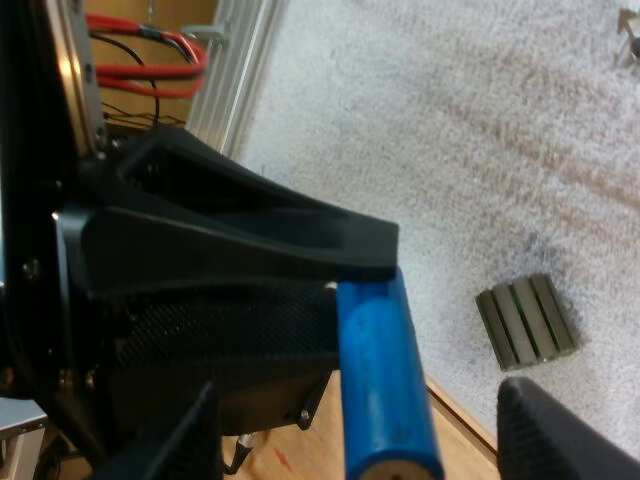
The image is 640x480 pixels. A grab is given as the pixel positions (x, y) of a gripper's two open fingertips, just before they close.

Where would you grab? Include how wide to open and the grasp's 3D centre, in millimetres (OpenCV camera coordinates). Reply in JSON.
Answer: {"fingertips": [[479, 320], [609, 322]], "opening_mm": 73, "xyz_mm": [111, 37, 321]}

